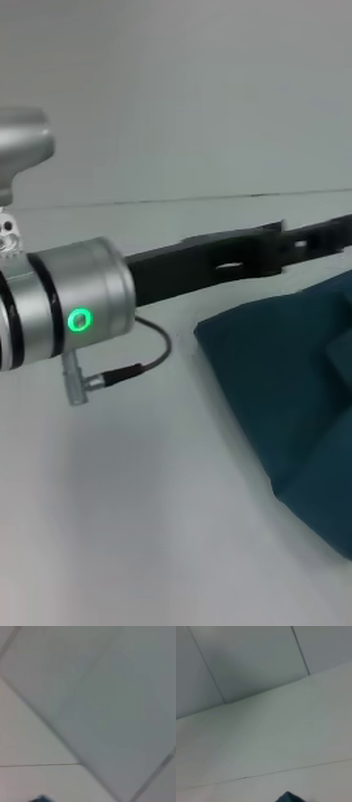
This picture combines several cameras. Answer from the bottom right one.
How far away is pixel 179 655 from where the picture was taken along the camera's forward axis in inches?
42.47

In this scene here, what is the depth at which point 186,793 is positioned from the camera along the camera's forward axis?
0.56 meters

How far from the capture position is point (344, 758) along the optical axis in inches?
17.76

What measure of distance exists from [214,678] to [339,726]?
670 mm

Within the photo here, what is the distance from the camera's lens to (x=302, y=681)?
978mm

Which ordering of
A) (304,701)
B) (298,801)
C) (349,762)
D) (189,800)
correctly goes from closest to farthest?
(298,801) < (349,762) < (189,800) < (304,701)

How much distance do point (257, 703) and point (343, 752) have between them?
525mm

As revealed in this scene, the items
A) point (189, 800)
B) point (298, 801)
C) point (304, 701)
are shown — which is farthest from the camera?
point (304, 701)

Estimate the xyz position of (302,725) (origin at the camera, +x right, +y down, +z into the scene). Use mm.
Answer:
(93, 27, 631)

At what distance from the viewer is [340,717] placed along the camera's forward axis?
23.43 inches

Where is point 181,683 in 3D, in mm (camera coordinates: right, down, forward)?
(-367, -137, 1143)

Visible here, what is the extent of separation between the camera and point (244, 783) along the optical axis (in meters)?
0.50

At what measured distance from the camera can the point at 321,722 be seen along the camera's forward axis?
0.61m

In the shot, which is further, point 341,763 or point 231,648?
point 231,648

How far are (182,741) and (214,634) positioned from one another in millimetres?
424

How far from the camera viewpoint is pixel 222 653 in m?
1.03

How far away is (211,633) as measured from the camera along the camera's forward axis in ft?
3.28

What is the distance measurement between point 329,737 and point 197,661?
728 millimetres

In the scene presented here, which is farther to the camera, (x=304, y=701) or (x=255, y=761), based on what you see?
(x=304, y=701)

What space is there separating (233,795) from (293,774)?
0.379 ft

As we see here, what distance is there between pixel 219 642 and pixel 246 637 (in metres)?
0.12

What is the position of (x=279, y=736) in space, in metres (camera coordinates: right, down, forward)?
(0.037, 0.054, 0.627)
